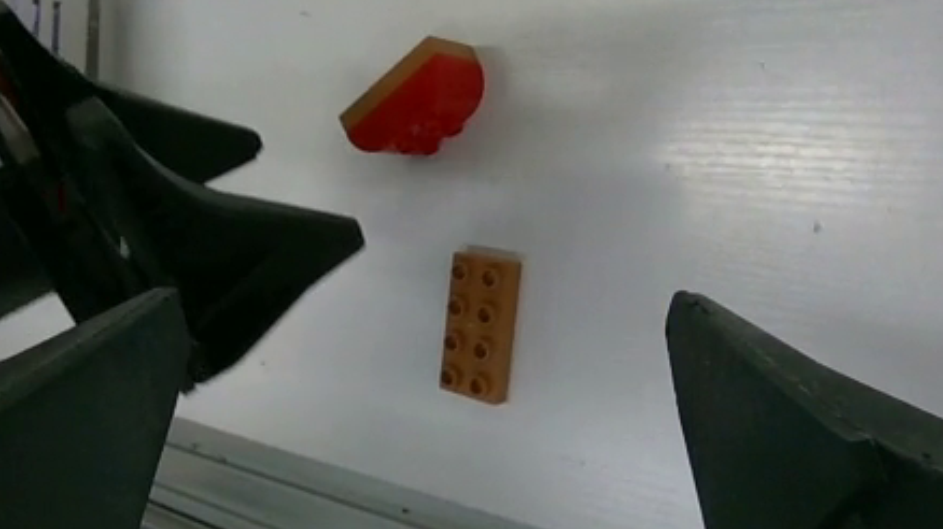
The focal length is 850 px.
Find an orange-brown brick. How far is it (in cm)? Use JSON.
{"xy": [483, 302], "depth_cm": 37.0}
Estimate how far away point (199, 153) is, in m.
0.364
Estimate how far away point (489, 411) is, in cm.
37.9
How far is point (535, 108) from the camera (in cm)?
36.5
